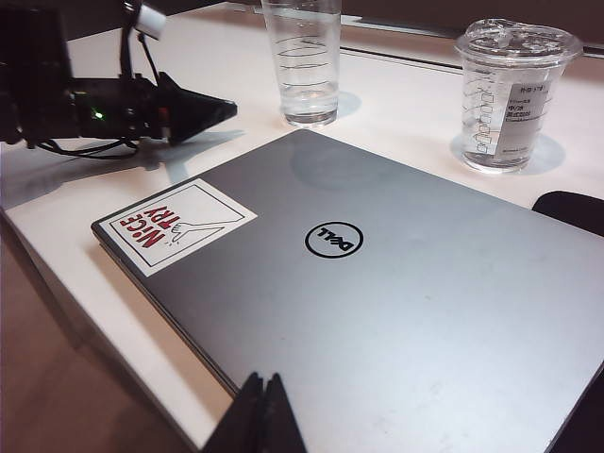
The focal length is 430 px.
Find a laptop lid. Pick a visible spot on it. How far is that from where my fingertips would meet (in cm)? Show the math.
Where the fingertips would meet: at (267, 392), depth ~ 9.6 cm
Laptop lid: at (377, 284), depth ~ 25.6 cm
Ahead = object depth - fingertip depth = 25.6 - 9.6 = 16.0 cm
Right of the fingertips ~ 5.1 cm
Down from the fingertips ~ -0.2 cm
Straight-line distance = sqrt(ahead**2 + right**2 + down**2) = sqrt(16.0**2 + 5.1**2 + (-0.2)**2) = 16.8 cm
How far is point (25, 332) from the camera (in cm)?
119.2
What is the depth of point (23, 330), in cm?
119.9
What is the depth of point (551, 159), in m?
0.400
